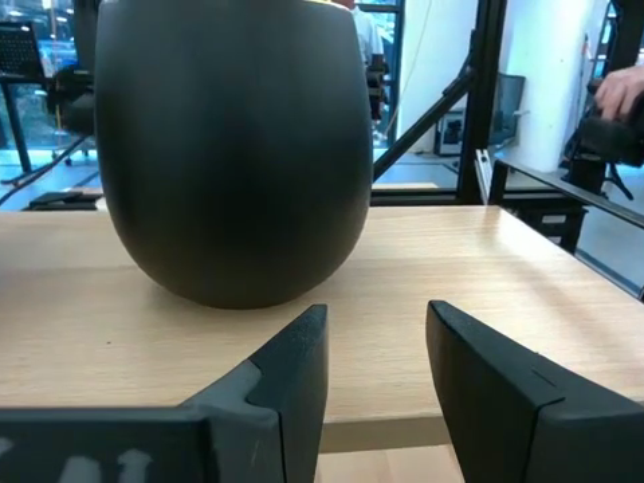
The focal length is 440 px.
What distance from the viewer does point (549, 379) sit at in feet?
0.210

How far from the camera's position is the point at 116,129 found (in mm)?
146

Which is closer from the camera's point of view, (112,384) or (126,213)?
(112,384)

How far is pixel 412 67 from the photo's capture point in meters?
3.883

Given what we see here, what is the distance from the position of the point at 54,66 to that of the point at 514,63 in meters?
4.024

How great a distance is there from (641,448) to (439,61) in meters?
4.192

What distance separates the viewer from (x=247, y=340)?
0.525ft

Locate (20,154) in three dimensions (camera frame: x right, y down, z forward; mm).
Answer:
(-2331, -669, 3415)

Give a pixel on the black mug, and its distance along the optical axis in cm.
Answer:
[235,149], 13.7 cm

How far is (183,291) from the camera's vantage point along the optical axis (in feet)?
0.566

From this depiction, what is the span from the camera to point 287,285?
0.167 meters

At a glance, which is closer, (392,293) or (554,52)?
(392,293)

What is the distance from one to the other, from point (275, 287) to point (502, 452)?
112 mm

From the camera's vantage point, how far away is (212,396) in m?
0.061

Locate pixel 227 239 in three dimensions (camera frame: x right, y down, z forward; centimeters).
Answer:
(-3.2, -0.1, 14.9)

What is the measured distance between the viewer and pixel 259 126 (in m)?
0.136

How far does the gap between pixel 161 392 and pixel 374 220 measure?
0.614 ft

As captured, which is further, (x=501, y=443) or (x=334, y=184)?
(x=334, y=184)
